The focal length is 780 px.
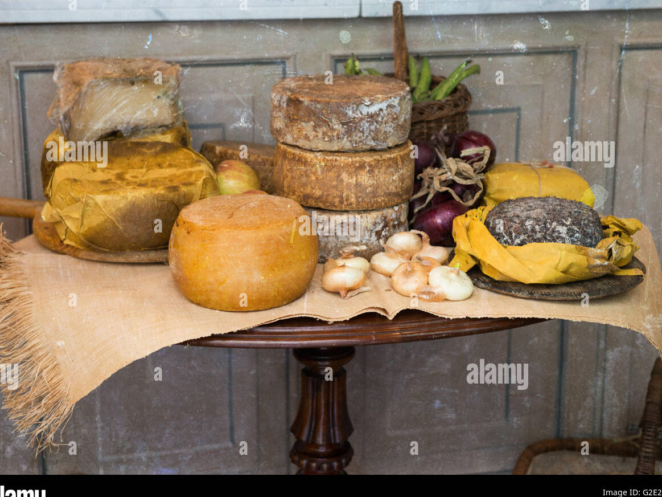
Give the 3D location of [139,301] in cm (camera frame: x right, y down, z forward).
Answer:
(-32, 9, 130)

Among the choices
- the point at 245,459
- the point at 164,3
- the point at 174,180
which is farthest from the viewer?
the point at 245,459

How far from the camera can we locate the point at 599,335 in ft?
7.25

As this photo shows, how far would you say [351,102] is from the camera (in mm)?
1320

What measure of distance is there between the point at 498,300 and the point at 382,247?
0.25 meters

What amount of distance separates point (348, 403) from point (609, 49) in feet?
3.78

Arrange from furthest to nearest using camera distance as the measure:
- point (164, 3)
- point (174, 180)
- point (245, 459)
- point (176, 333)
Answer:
1. point (245, 459)
2. point (164, 3)
3. point (174, 180)
4. point (176, 333)

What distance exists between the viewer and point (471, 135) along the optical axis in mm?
1604

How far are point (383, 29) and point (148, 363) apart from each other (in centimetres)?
103

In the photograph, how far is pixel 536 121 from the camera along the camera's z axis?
2.03 m

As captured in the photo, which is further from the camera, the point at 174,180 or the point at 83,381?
the point at 174,180

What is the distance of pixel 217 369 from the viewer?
6.73 feet

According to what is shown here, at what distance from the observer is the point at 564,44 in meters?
1.98

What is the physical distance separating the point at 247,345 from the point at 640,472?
1173 millimetres

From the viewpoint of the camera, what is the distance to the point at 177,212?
142cm

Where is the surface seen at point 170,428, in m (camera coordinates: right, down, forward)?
(-0.42, 0.48, 2.05)

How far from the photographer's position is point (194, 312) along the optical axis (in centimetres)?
125

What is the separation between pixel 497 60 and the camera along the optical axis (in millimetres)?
1976

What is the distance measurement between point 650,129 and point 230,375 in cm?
129

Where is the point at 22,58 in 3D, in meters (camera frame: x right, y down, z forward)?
(-0.69, -0.42, 1.73)

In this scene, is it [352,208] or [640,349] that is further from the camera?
[640,349]

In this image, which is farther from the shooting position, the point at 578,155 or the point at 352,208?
the point at 578,155

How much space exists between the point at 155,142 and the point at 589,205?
2.90ft
